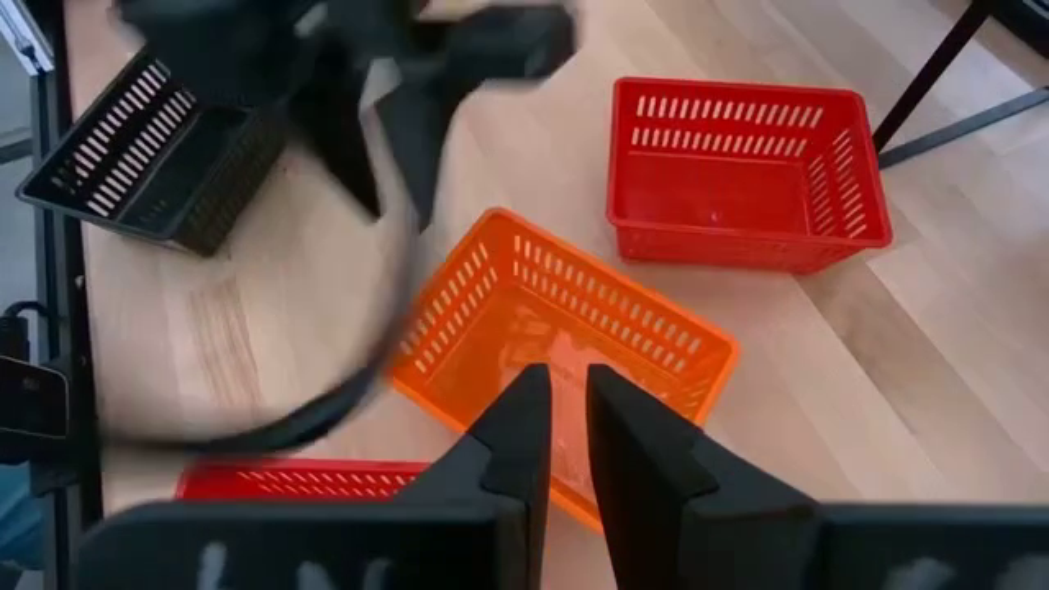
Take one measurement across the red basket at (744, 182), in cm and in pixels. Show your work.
Actual size: about 11.5 cm
Opposite edges: (746, 266), (758, 86)
Size in pixels = sqrt((758 - 746)^2 + (266 - 86)^2) = 180 px
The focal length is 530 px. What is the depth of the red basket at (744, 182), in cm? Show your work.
Distance = focal length * actual size / size in pixels = 530 * 11.5 / 180 = 33.9 cm
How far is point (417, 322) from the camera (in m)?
0.28
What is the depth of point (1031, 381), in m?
0.30
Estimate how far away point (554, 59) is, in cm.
18.3
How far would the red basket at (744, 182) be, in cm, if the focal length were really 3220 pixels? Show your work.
Distance = focal length * actual size / size in pixels = 3220 * 11.5 / 180 = 205.7 cm
